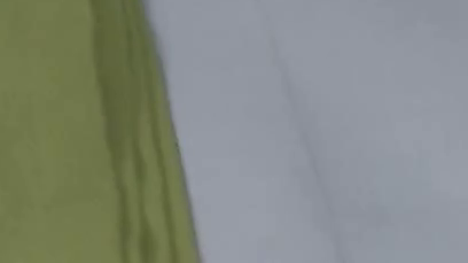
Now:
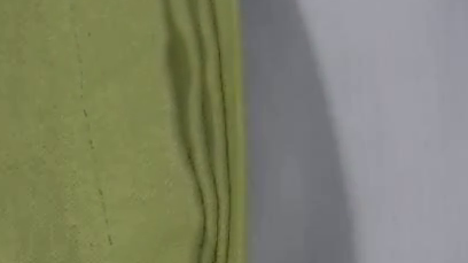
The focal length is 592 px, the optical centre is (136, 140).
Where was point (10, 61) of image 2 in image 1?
out of view
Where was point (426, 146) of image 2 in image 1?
out of view
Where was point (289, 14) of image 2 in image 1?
out of view
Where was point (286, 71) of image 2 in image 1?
out of view
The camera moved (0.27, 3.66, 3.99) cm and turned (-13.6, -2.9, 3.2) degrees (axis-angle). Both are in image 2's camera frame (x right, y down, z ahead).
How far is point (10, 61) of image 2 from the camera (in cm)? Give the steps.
In image 1: out of view, so can't triangulate
Depth by eye ≈ 11.1 cm
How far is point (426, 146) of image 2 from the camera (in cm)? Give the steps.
In image 1: out of view, so can't triangulate
Depth by eye ≈ 8.2 cm
